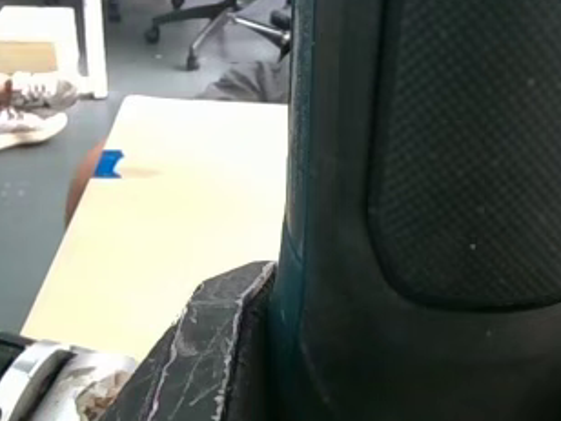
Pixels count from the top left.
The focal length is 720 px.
The spot at <438, 312> lies at roughly 2.4 inches from the camera.
distance from the spot at <479, 376> to the spot at <447, 327> is roughly 0.3 inches
In the real scene, the spot at <172, 192> and the spot at <121, 126> are separated by 4.6 inches, point to point.
Looking at the spot at <374, 230> and the spot at <172, 192>, the one further back is the spot at <172, 192>.
Relative to the camera, the spot at <447, 327> sits at a depth of 2.4 inches.
The spot at <479, 376> is at a depth of 2.5 inches.
The spot at <454, 347> lies at a distance from the spot at <374, 230> of about 0.5 inches.
